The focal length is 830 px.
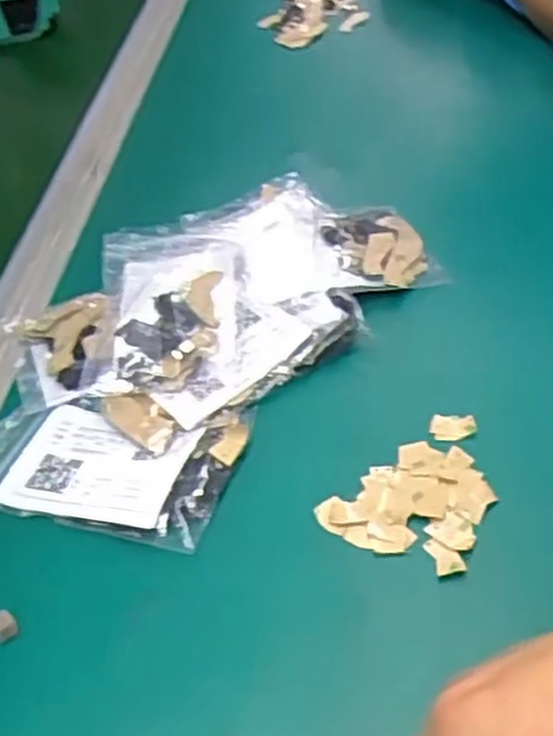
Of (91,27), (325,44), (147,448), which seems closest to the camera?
(147,448)

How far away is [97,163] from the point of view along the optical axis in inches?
22.11

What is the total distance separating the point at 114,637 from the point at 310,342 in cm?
16.3

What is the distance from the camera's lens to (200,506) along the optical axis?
35.1 cm

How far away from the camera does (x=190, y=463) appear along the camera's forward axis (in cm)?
36.4

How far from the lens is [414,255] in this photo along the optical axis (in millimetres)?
448

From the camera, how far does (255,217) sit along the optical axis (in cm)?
47.1

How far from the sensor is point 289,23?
2.223 feet

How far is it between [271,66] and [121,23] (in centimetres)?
49.8

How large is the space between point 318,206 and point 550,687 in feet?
1.073

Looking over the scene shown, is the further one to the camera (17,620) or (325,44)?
(325,44)

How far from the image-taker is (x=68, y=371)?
16.51 inches

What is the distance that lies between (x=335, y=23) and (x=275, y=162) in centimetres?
12.1

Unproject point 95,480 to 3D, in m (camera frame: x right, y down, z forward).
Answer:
(-0.080, 0.050, 0.374)

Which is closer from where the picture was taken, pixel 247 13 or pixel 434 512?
pixel 434 512

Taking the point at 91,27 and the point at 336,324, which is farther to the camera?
the point at 91,27

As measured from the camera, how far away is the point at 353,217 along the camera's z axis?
0.465m

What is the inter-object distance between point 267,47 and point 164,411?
0.396 m

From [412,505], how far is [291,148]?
1.400 feet

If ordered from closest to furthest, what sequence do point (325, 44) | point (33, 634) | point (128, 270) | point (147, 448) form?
point (33, 634), point (147, 448), point (128, 270), point (325, 44)

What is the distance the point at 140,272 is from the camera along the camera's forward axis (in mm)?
446

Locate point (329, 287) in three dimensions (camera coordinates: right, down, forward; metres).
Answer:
(0.028, -0.042, 0.431)

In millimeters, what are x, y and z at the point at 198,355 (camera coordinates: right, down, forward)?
(-37, -6, 400)
